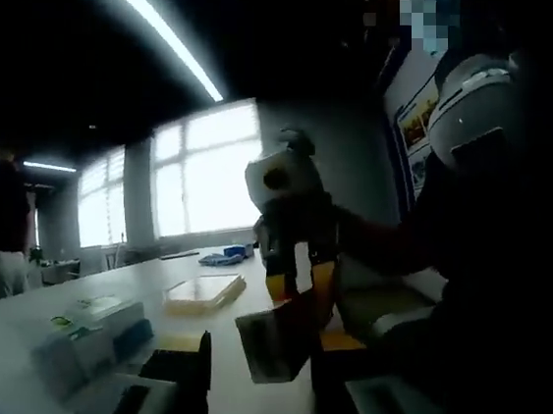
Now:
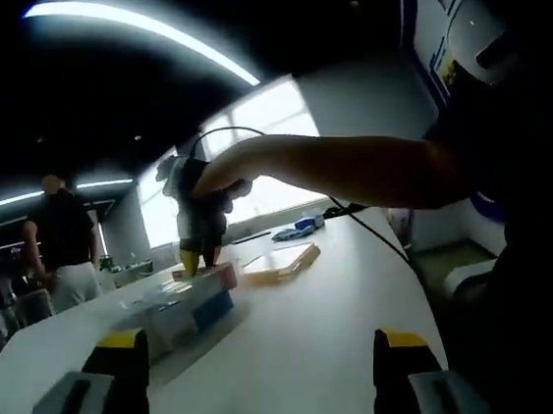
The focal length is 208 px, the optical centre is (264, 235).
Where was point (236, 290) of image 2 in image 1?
[157, 318]
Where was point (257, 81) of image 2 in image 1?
[221, 98]
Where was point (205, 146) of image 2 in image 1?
[153, 152]
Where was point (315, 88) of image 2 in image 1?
[273, 117]
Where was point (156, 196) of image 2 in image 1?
[95, 193]
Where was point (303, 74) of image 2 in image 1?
[265, 100]
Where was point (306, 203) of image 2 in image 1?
[238, 228]
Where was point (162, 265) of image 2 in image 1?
[89, 268]
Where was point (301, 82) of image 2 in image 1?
[260, 107]
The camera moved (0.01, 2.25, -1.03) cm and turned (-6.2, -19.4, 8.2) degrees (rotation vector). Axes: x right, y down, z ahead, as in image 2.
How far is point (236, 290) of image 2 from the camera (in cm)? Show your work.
Match in image 1: (157, 318)
Lens distortion: too large to triangulate
Estimated depth ≈ 39.4 cm
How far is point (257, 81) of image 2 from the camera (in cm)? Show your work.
Match in image 1: (221, 98)
Lens distortion: too large to triangulate
Estimated depth ≈ 194.6 cm
